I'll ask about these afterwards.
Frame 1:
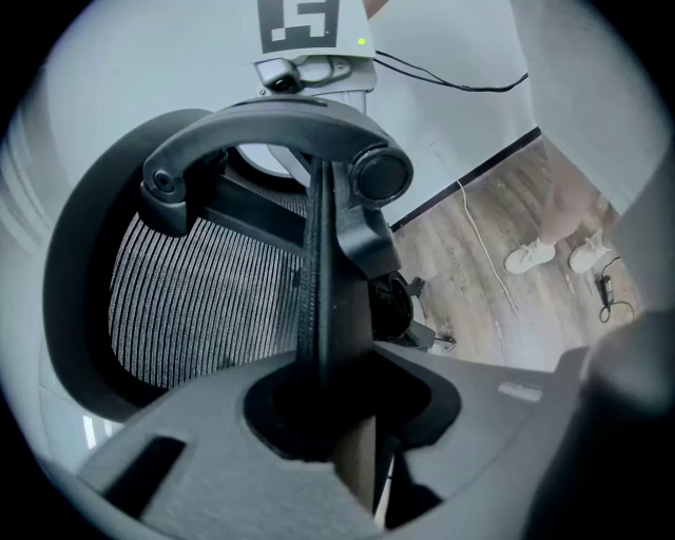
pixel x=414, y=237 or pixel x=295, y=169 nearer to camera pixel x=295, y=169
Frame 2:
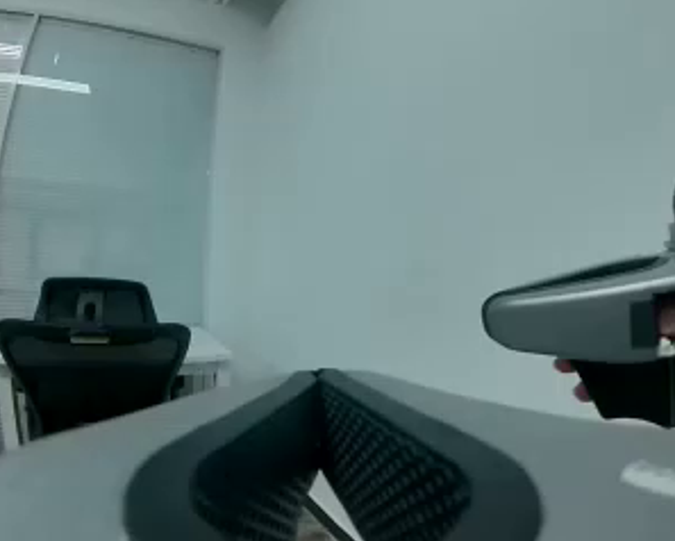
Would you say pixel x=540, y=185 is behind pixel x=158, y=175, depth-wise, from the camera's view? no
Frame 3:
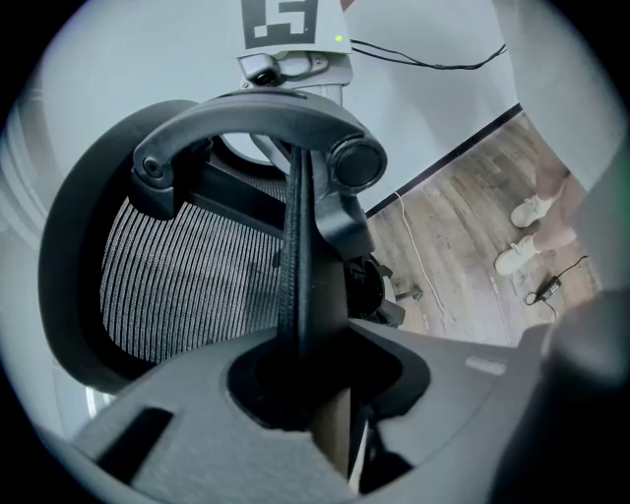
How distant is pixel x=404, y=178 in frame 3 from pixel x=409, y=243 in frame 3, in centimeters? 46.0 cm
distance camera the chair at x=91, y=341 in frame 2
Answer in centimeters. 77.8 cm
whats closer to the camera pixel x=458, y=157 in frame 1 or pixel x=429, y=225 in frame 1 pixel x=458, y=157 in frame 1
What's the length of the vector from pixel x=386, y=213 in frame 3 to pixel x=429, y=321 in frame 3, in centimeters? 81.7 cm
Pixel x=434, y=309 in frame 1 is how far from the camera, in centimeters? 86.4 cm
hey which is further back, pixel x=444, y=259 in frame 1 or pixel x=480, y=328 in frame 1 pixel x=444, y=259 in frame 1
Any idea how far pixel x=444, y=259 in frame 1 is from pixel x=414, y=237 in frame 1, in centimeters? 28.0 cm
